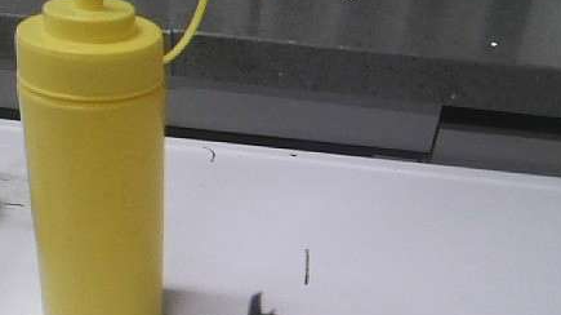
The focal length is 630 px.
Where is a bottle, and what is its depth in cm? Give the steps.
Position in the image: (89, 56)
Edge pixels: (24, 146), (162, 141)
Size in the image = √((162 − 24)² + (146 − 141)²) = 138 px
Real size ≈ 5.9 cm
Distance from the camera = focal length × real size / size in the image = 630 × 5.9 / 138 = 26.9 cm
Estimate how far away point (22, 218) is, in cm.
43.5
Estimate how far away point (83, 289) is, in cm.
30.3
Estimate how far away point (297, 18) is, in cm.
56.1
